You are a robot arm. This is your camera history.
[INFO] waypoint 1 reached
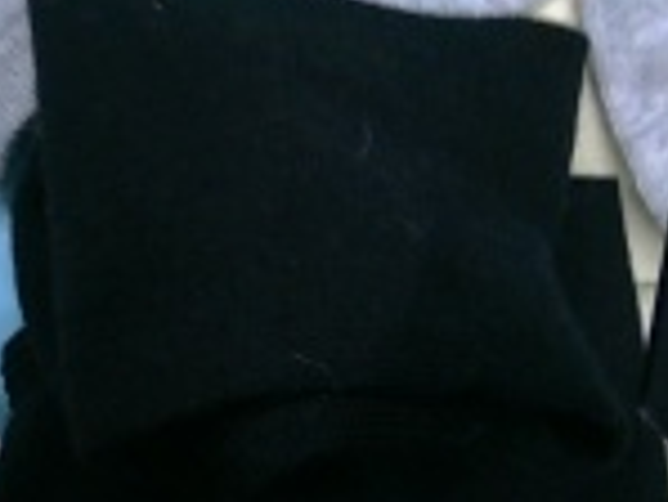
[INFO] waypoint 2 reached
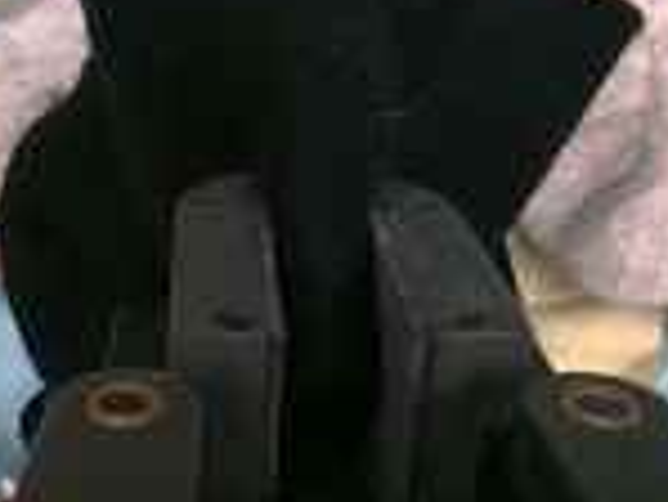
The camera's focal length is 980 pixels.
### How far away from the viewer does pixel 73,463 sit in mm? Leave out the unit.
68

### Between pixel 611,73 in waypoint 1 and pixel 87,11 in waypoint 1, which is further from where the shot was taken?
pixel 611,73 in waypoint 1

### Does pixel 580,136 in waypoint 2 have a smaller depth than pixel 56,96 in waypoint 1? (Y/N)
N

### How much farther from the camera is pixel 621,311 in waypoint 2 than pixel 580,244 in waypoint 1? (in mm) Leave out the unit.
49

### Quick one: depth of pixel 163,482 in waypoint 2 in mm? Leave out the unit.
67

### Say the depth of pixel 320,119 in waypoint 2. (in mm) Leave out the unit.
112

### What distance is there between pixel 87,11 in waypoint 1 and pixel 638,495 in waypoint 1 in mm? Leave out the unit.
107

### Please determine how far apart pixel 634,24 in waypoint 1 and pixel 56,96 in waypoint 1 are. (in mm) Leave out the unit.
108

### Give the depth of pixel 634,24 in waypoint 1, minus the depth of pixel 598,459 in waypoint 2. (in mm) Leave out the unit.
111

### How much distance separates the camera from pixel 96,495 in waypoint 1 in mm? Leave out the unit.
126

